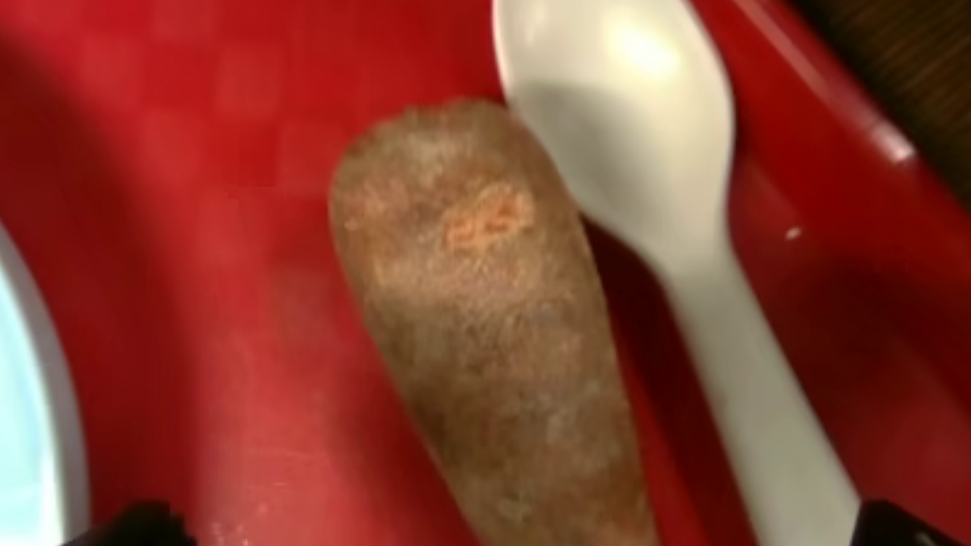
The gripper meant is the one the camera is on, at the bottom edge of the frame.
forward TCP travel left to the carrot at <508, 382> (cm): 1.6
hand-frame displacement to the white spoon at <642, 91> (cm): right by 2.0, up by 4.2, forward by 5.4
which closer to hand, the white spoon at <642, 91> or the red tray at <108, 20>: white spoon
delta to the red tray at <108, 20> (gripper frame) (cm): left by 7.3, up by 4.9, forward by 7.4
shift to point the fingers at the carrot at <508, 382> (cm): left by 0.1, up by 1.2
